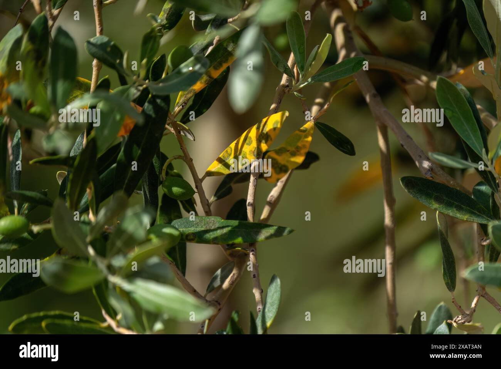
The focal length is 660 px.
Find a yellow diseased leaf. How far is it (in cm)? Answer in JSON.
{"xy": [248, 145], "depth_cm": 35.3}
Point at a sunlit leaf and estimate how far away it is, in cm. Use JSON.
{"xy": [226, 230], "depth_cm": 34.1}
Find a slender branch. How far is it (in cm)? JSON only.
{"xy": [387, 223], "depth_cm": 43.8}
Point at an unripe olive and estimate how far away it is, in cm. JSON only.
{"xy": [165, 234], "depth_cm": 30.8}
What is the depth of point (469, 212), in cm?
34.5
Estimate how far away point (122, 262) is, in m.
0.266
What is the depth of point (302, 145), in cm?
36.2
